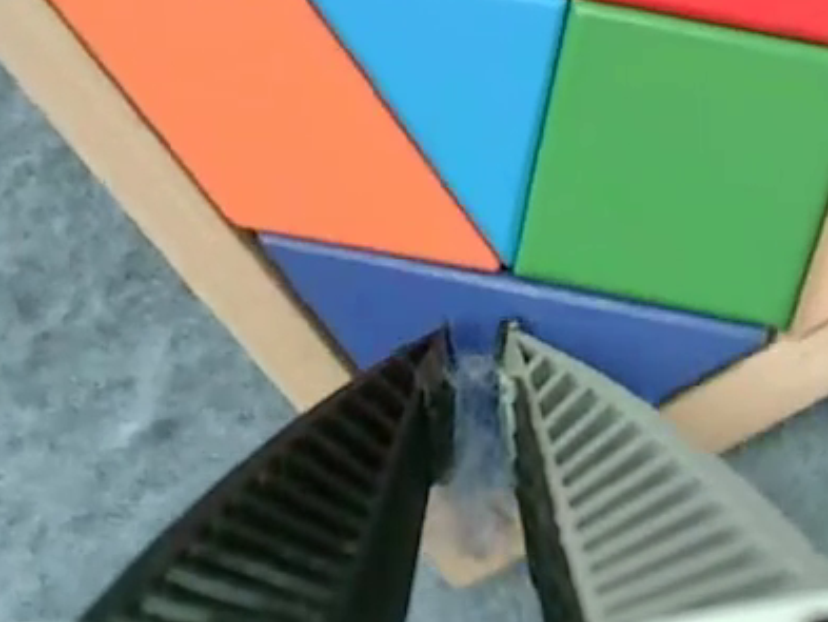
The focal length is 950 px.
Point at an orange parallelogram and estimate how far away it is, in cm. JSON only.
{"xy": [234, 93], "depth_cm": 11.6}
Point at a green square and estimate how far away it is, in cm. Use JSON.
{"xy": [687, 167], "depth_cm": 11.5}
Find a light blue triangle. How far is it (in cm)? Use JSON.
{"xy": [445, 68], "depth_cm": 11.3}
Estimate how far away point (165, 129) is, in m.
0.118
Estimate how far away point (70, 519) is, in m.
0.149
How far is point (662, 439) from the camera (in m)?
0.102
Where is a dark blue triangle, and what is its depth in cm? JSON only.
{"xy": [527, 321], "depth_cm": 12.4}
